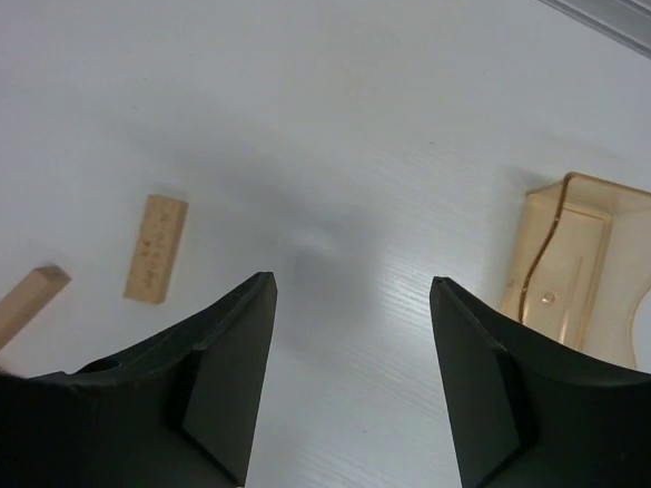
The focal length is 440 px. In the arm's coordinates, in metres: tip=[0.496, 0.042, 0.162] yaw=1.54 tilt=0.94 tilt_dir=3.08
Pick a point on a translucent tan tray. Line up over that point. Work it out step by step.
Translucent tan tray: pixel (598, 240)
Spot straight below the gripper: (341, 274)
Gap right in the picture: about 0.194 m
Gap up in the picture: about 0.025 m
Picture right, in the arm's axes = (cos(yaw), sin(yaw)) = (cos(1.54), sin(1.54)) = (0.031, 1.000)
Picture up, in the arm's axes = (-sin(yaw), cos(yaw)) = (-1.000, 0.031)
Move = gap right * picture right + gap up * picture up = 0.194 * (0.031, 1.000) + 0.025 * (-1.000, 0.031) = (-0.019, 0.195) m
Target = tip + move = (0.496, 0.042) + (-0.019, 0.195) = (0.477, 0.237) m
Distance to move = sqrt((-0.019)^2 + 0.195^2) = 0.196 m
Lined up before the move (within 0.02 m)? 0.196 >= 0.02, so no
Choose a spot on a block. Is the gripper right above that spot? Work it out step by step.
Block: pixel (165, 214)
Spot straight below the gripper: (341, 274)
Gap right in the picture: about -0.126 m
Gap up in the picture: about 0.043 m
Picture right, in the arm's axes = (cos(yaw), sin(yaw)) = (cos(1.54), sin(1.54)) = (0.031, 1.000)
Picture up, in the arm's axes = (-sin(yaw), cos(yaw)) = (-1.000, 0.031)
Move = gap right * picture right + gap up * picture up = -0.126 * (0.031, 1.000) + 0.043 * (-1.000, 0.031) = (-0.047, -0.125) m
Target = tip + move = (0.496, 0.042) + (-0.047, -0.125) = (0.449, -0.083) m
Distance to move = sqrt((-0.047)^2 + (-0.125)^2) = 0.134 m
Lined up (within 0.02 m)? 0.134 >= 0.02, so no
